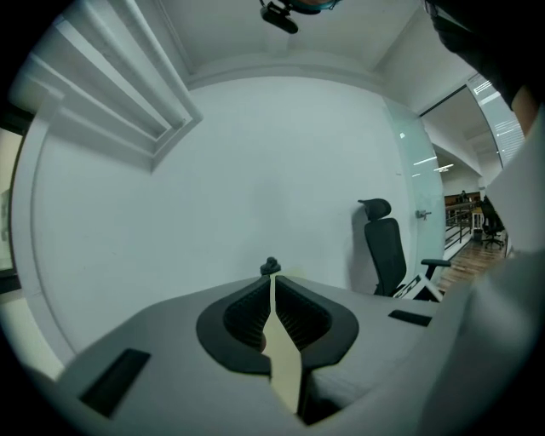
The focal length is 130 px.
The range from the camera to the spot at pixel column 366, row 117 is 97.4 cm.
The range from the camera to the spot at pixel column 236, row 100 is 88.1 cm.
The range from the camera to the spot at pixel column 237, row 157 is 87.8 cm.
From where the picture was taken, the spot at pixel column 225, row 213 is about 86.5 cm away.
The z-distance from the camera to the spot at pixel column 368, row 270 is 92.9 cm.
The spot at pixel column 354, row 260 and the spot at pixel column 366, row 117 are 145.4 cm apart.
